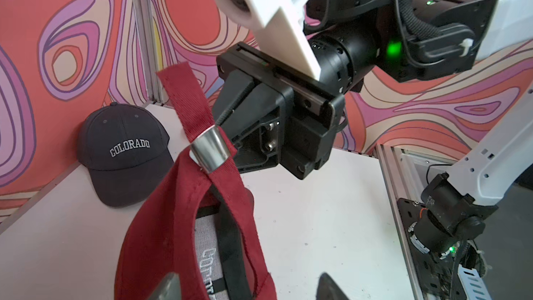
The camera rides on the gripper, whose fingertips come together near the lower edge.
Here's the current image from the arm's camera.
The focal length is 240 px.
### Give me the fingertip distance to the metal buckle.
71 millimetres

